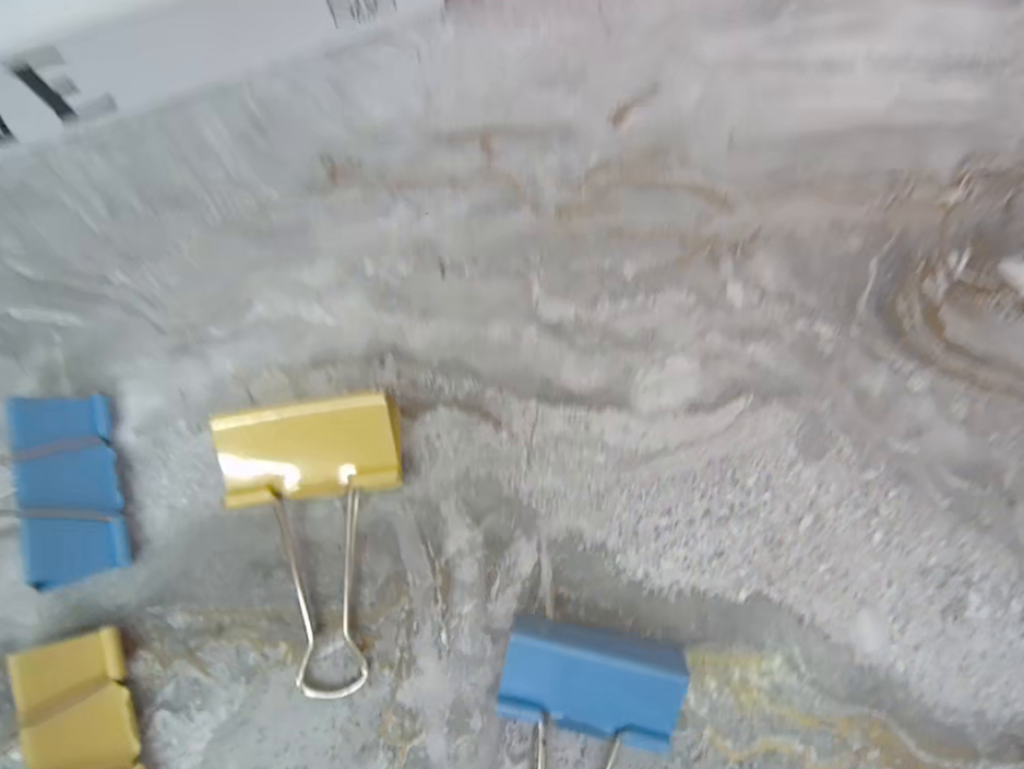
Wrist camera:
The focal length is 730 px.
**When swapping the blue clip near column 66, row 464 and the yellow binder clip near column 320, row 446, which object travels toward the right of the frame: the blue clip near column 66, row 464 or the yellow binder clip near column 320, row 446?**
the blue clip

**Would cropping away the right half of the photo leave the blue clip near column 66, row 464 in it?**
yes

